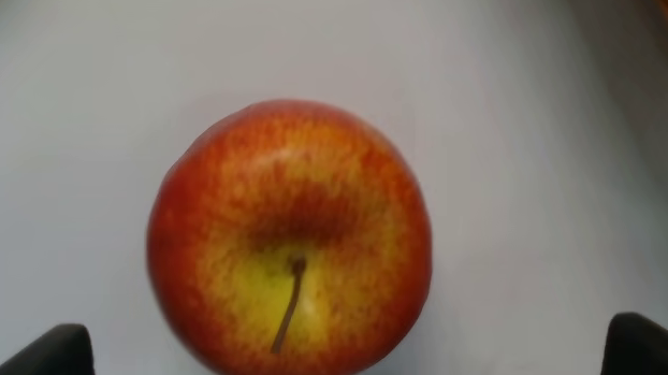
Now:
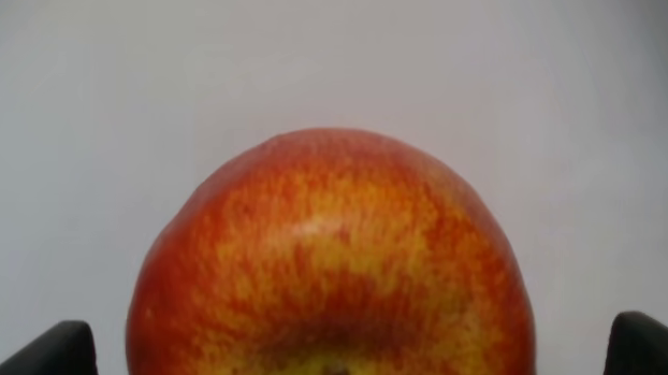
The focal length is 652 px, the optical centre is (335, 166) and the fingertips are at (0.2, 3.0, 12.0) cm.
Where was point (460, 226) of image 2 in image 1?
[383, 157]
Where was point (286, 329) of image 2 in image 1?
[266, 220]
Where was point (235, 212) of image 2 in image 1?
[234, 142]
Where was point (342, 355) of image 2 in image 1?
[301, 245]
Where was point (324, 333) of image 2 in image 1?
[291, 225]
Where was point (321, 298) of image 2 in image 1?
[290, 199]
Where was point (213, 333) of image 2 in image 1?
[217, 223]
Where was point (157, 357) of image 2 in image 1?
[174, 242]
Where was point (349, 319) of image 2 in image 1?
[308, 214]
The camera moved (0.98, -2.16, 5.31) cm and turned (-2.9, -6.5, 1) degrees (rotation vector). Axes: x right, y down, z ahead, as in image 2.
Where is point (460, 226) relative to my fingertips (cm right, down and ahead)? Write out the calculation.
Match in image 1: (383, 157)
Lens distortion: small
Corrected for the turn = (383, 157) rotated by (2.9, 6.5, -1) degrees = (458, 122)
Parallax in y = 122 - 226 = -104 px
Pixels from centre = 122 - 166 = -44 px
Depth = (focal length * move down - pixels from centre * move ahead) / parallax = (652 * (-2.16) - (-44) * 5.31) / (-104) = (-1408.32 - (-233.64)) / (-104) = -1174.68 / (-104) = 11.3 cm
Right of the camera = (x - centre x) * depth / focal length = (460 - 335) * 11.3 / 652 = 2.2 cm
Down from the camera = (y - centre y) * depth / focal length = (226 - 166) * 11.3 / 652 = 1.0 cm
Offset = (right, down, depth) - fingertips = (2.2, 1.0, 11.3) - (0.2, 3.0, 12.0) = (2.0, -2.0, -0.7) cm
Would the fingertips close on that exact spot? no
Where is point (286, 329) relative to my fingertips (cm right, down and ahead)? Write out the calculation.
Match in image 1: (266, 220)
Lens distortion: small
Corrected for the turn = (266, 220) rotated by (2.9, 6.5, -1) degrees = (341, 187)
Parallax in y = 187 - 329 = -142 px
Pixels from centre = 187 - 166 = 21 px
Depth = (focal length * move down - pixels from centre * move ahead) / parallax = (652 * (-2.16) - 21 * 5.31) / (-142) = (-1408.32 - 111.51) / (-142) = -1519.83 / (-142) = 10.7 cm
Right of the camera = (x - centre x) * depth / focal length = (286 - 335) * 10.7 / 652 = -0.8 cm
Down from the camera = (y - centre y) * depth / focal length = (329 - 166) * 10.7 / 652 = 2.7 cm
Offset = (right, down, depth) - fingertips = (-0.8, 2.7, 10.7) - (0.2, 3.0, 12.0) = (-1.0, -0.3, -1.3) cm
Would the fingertips close on that exact spot? yes
